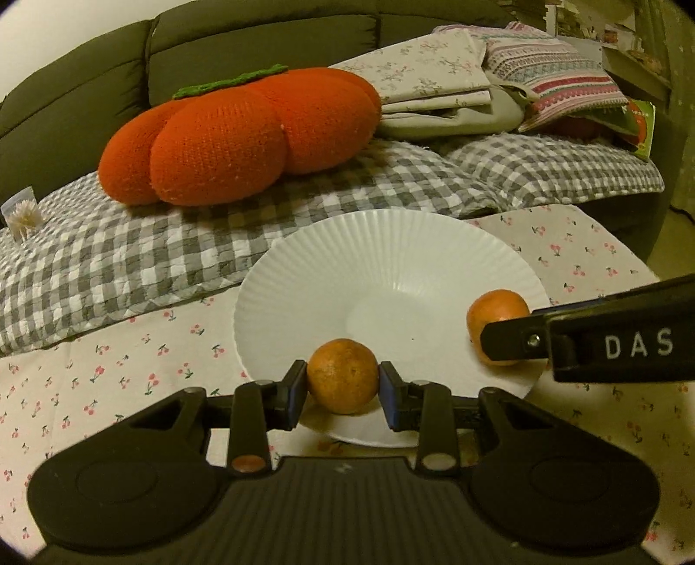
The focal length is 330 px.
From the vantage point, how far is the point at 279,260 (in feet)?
0.81

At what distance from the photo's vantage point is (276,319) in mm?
213

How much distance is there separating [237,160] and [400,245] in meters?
0.15

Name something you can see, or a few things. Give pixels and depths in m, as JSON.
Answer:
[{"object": "large orange pumpkin-shaped cushion", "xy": [243, 135], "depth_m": 0.240}, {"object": "striped pillow", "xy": [560, 74], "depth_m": 0.380}, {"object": "cherry-print cloth", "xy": [130, 348], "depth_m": 0.233}, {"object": "grey checked blanket", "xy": [130, 252], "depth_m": 0.261}, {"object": "white ribbed plate", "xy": [391, 257], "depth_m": 0.268}]

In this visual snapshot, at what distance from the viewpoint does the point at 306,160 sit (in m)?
0.28

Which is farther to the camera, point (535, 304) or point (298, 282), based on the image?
point (298, 282)

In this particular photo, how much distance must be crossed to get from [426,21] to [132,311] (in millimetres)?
936

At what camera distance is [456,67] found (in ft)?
1.36

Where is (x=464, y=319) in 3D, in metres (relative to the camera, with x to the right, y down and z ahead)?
(0.087, 0.019, 0.221)

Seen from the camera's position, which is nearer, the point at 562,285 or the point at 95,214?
the point at 562,285

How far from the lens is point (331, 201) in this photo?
1.005ft

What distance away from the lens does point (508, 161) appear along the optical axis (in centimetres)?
37.5

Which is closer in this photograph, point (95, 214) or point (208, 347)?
point (208, 347)

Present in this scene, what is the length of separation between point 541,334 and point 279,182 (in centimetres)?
28.8

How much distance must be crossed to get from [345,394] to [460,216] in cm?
23.3

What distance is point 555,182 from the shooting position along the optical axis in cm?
35.2

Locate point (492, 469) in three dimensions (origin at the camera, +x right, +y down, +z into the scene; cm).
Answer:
(3.1, 3.6, 5.4)

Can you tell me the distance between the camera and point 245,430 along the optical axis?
0.07 m
